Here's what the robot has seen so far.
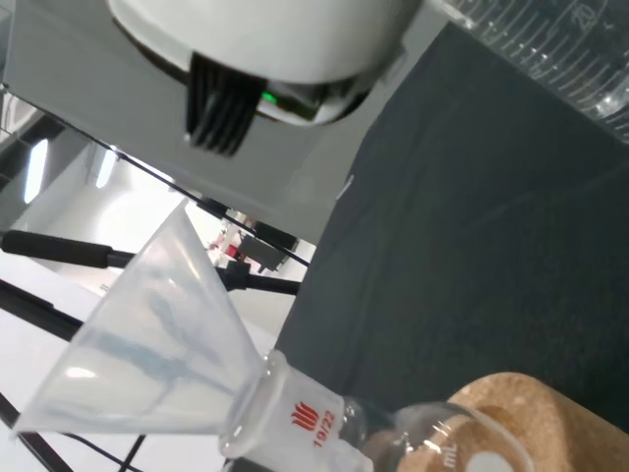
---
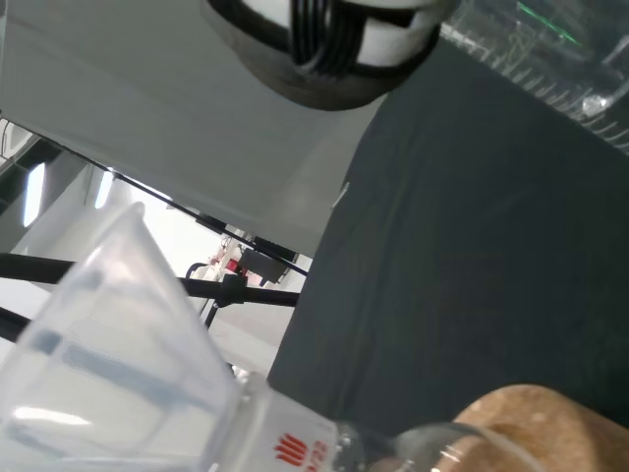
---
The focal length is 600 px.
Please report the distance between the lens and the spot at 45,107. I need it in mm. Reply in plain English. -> Somewhere near 1981 millimetres.
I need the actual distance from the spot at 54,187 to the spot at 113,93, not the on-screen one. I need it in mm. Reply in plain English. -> Approximately 4306 millimetres.
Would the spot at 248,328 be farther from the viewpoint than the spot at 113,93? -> yes
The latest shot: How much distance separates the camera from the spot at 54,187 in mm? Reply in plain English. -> 5743 millimetres from the camera.
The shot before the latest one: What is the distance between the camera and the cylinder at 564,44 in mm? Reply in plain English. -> Its depth is about 134 millimetres.
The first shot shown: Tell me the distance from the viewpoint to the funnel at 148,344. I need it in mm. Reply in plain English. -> It's 122 millimetres away.
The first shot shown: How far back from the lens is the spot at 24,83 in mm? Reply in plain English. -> Looks like 2038 millimetres.
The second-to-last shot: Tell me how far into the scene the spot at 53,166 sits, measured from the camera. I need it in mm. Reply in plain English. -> That's 5723 millimetres.
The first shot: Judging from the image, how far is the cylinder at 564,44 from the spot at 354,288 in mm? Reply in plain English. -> 362 millimetres
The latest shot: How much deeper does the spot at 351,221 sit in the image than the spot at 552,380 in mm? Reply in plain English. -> The spot at 351,221 sits 450 millimetres further back.
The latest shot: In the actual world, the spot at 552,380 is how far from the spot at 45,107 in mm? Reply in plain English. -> Roughly 2087 millimetres in a straight line.
